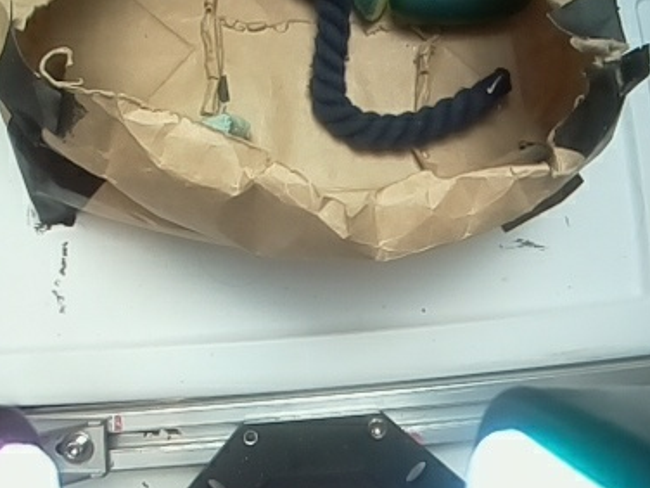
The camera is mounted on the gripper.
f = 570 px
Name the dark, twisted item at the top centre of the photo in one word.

Rope

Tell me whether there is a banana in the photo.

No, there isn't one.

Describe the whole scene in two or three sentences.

A crumpled brown paper container with torn edges and black tape at its sides sits on a white surface. Inside it are a thick navy rope, part of a shiny dark green object and a small pale green scrap. Along the bottom of the photo are a metal rail, a black bracket and two brightly lit gripper tips, one purple and one teal.

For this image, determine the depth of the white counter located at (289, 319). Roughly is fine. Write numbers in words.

Twenty-seven centimetres

